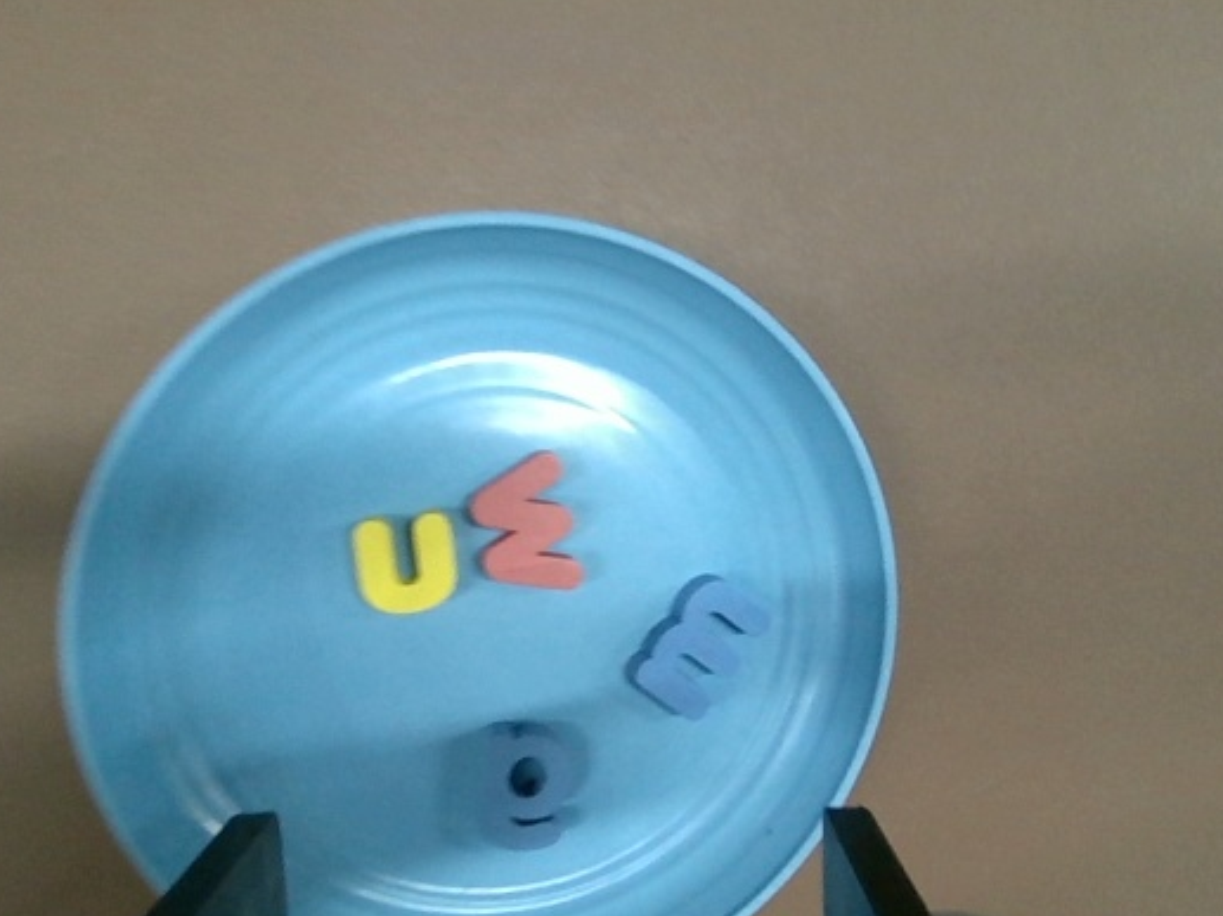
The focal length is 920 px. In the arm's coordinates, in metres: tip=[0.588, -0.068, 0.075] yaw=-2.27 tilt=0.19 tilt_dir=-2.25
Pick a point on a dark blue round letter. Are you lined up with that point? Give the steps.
Dark blue round letter: at (521, 782)
Spot straight below the gripper: (516, 686)
Offset right in the image ≈ 0.000 m
Offset up in the image ≈ -0.026 m
Image right, in the arm's axes = (cos(yaw), sin(yaw)) = (cos(-2.27), sin(-2.27)) = (-0.644, -0.765)
Image up, in the arm's axes = (-sin(yaw), cos(yaw)) = (0.765, -0.644)
Move = offset right * image right + offset up * image up = 0.000 * (-0.644, -0.765) + (-0.026) * (0.765, -0.644) = (-0.020, 0.017) m
Target = tip + move = (0.588, -0.068) + (-0.020, 0.017) = (0.568, -0.051) m
Distance to move = sqrt((-0.020)^2 + 0.017^2) = 0.026 m
Lined up (within 0.02 m)? 0.026 >= 0.02, so no
